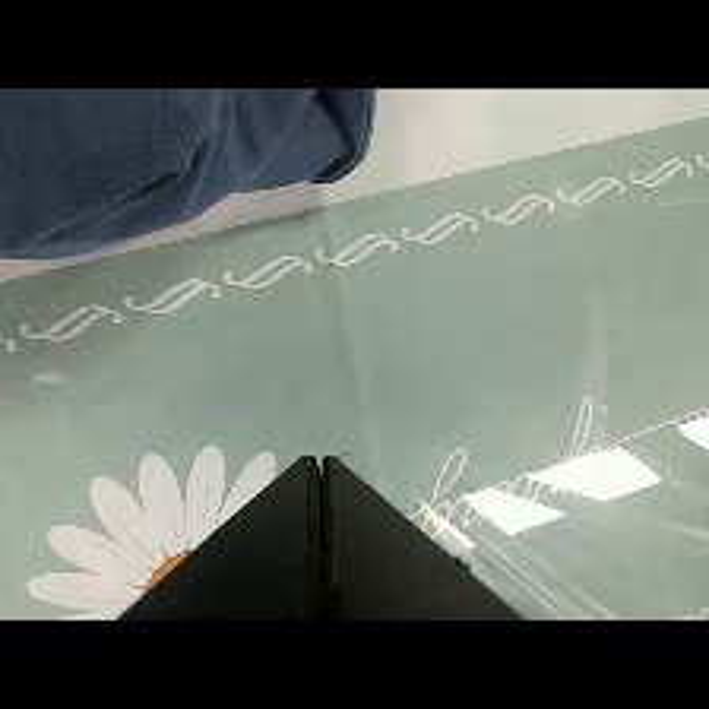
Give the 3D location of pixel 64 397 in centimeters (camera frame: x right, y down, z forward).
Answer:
(-9.0, 1.0, 25.9)

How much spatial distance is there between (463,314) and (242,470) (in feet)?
0.349

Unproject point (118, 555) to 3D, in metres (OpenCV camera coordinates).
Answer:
(-0.077, 0.069, 0.277)

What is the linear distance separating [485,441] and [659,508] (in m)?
0.106

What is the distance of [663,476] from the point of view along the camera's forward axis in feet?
1.173

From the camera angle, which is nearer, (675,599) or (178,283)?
(178,283)

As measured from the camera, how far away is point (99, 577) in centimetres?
27.6

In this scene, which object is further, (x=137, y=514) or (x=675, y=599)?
(x=675, y=599)

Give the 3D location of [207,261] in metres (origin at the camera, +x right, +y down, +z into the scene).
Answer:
(-0.043, -0.037, 0.265)

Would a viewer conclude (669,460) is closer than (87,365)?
No

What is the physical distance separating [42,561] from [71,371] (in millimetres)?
69

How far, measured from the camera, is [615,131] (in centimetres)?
30.8

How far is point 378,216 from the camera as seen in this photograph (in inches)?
11.12

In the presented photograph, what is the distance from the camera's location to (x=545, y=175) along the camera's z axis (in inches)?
11.89

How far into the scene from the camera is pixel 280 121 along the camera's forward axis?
243mm

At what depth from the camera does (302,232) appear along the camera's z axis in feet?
0.900

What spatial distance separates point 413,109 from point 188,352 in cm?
12.0

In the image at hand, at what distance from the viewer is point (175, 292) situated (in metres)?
0.264

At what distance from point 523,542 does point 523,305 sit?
10.7cm

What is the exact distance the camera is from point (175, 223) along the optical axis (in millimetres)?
251

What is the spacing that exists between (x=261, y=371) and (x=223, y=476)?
4.2 centimetres
